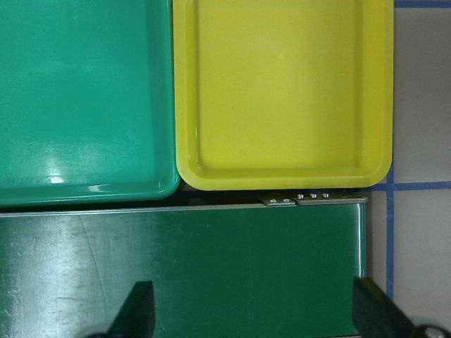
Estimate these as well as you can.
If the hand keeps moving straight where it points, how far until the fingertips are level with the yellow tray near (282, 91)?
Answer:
27.6 centimeters.
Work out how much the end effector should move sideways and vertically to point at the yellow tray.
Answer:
5.8 centimeters right / 12.7 centimeters up.
